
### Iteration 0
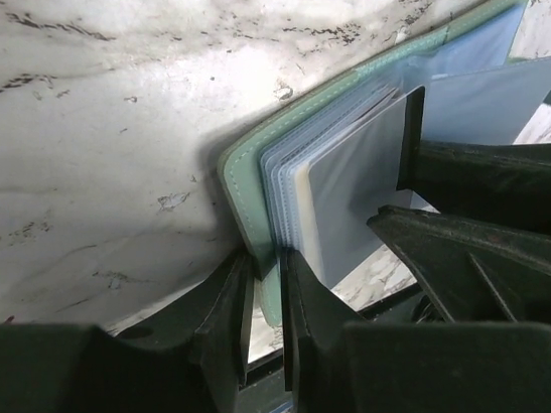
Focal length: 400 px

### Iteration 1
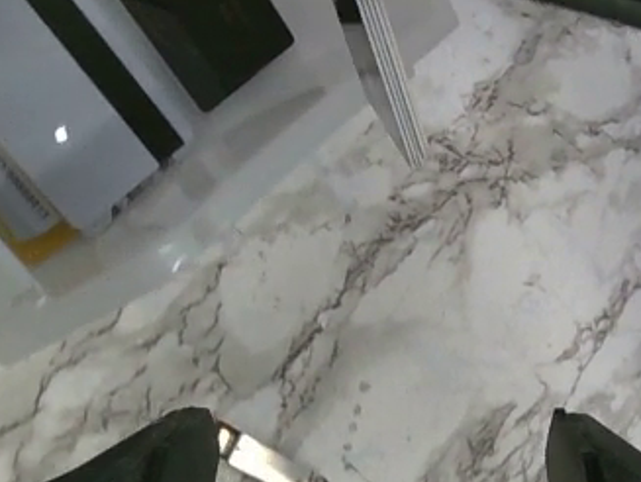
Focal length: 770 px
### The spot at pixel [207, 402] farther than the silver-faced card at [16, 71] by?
About 4.9 cm.

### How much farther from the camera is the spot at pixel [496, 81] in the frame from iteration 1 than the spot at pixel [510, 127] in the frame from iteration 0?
22.6 cm.

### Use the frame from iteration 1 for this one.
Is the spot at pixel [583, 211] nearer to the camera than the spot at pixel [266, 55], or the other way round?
The spot at pixel [266, 55].

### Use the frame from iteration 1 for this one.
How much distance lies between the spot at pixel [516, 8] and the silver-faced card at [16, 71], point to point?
About 26.2 cm.

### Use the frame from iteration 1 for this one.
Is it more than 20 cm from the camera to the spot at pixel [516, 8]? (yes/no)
Yes.

